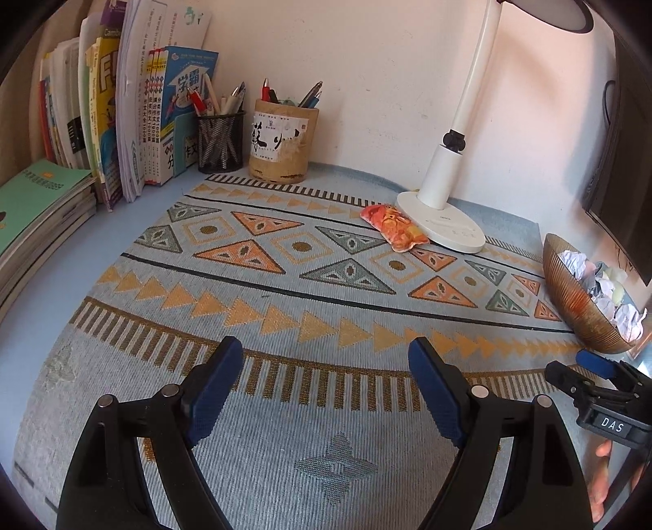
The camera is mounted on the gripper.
Operator: Find the distance between the point at (266,392) and the camera. (Unit: cm) Roughly is fine. Leave out the unit.
Robot: 13
Operator: Which would the camera see as farther away: the point at (439,326) or the point at (397,218)?
Robot: point at (397,218)
Operator: Depth reading at the point at (302,475)? (Unit: cm) Roughly is fine. Leave out the unit.
Robot: 10
Operator: I'd like the distance from the camera to the point at (277,157). (Unit: cm) Roughly is fine. Leave out the unit.
Robot: 32
Operator: Guess how far the point at (211,146) is from the lens. (Unit: cm) Roughly is fine. Leave out the unit.
Robot: 33
Operator: If I'm looking through this camera, how far away is the point at (482,258)? (Unit: cm) Roughly is fine. Leave out the unit.
Robot: 31
Operator: What distance separates the point at (439,326) from the point at (266,392)? (Unit: cm) Roughly is fine. Leave out the unit.
Robot: 15
